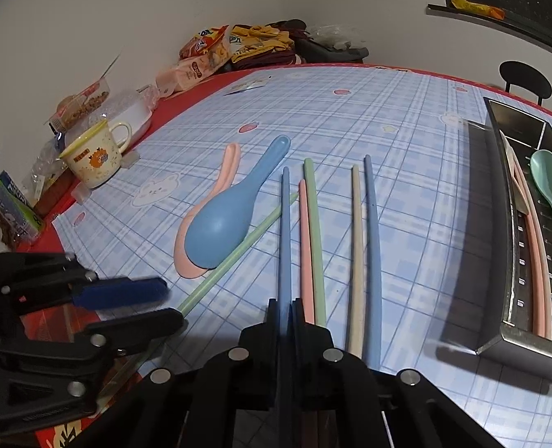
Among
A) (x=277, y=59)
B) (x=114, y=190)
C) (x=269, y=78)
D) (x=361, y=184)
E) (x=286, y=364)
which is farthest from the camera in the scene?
(x=277, y=59)

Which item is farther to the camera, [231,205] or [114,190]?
[114,190]

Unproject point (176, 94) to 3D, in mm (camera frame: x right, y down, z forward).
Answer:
(-304, -399, 658)

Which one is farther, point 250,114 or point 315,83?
point 315,83

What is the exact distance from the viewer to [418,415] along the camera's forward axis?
4.4cm

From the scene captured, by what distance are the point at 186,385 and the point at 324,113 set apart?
0.310 metres

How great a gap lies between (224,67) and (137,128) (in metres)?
0.514

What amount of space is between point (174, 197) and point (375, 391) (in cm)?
23.7

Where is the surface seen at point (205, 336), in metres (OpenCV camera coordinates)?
(-0.041, 0.064, 0.130)

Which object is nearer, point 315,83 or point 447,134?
point 447,134

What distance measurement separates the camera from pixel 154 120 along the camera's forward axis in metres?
0.507

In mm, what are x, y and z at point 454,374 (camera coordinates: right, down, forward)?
(85, 70, 82)

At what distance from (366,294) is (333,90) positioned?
345 mm

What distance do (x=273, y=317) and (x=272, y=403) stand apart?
0.041 meters

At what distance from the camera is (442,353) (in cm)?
9.1

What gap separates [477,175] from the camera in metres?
0.164

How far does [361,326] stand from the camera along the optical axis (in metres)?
0.111

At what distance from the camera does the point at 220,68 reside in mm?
752

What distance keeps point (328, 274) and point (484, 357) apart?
103 mm

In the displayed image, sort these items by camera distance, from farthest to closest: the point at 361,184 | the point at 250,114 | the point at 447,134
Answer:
the point at 250,114 > the point at 447,134 > the point at 361,184

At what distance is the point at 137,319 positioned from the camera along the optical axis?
106 millimetres

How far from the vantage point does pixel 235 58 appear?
28.47 inches

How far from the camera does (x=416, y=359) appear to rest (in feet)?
0.310
